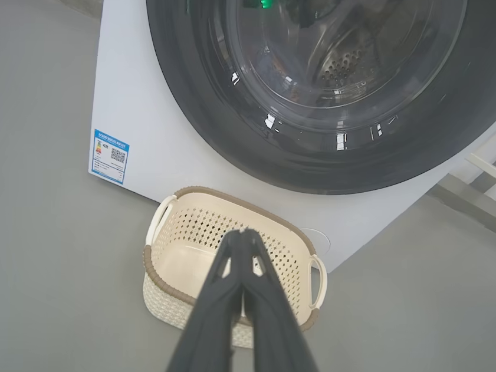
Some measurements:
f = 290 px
the blue label sticker depth estimate:
51.7 centimeters
the blue label sticker width across:
6.5 centimeters
dist the blue label sticker @ x=110, y=149 to the basket @ x=201, y=212:
20.0 centimeters
